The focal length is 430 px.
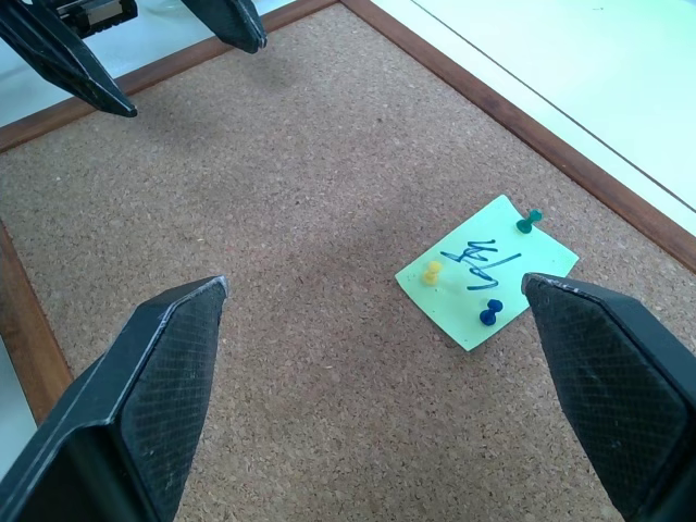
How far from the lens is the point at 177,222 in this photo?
8.90 inches

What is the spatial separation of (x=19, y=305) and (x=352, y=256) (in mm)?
164

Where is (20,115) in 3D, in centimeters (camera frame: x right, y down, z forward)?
(-21.5, -9.7, 28.2)

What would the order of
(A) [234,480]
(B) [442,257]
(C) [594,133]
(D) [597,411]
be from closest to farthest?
(D) [597,411], (A) [234,480], (B) [442,257], (C) [594,133]

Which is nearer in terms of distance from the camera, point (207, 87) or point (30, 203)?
point (30, 203)

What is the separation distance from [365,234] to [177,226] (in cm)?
9.9

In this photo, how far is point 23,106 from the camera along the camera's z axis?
0.286 meters

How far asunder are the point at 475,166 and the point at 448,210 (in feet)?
0.118

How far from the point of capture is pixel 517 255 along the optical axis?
8.41 inches

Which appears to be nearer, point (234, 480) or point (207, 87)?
point (234, 480)

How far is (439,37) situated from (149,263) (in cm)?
26.5

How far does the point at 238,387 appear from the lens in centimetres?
18.5

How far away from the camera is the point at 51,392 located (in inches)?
7.26

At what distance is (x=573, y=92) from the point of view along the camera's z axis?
0.289m

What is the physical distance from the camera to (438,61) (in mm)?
288

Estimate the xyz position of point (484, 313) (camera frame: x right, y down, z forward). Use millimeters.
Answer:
(66, 24, 197)

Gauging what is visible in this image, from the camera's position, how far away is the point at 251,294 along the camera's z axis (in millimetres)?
206

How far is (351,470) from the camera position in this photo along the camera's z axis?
16.9 centimetres

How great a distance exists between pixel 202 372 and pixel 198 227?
15.5 centimetres

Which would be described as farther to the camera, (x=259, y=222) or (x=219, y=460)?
(x=259, y=222)

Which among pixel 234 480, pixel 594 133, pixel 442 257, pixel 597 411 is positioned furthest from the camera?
pixel 594 133

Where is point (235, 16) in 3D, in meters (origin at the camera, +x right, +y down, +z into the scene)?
(-0.061, -0.140, 0.243)

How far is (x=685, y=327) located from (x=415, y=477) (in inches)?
5.68
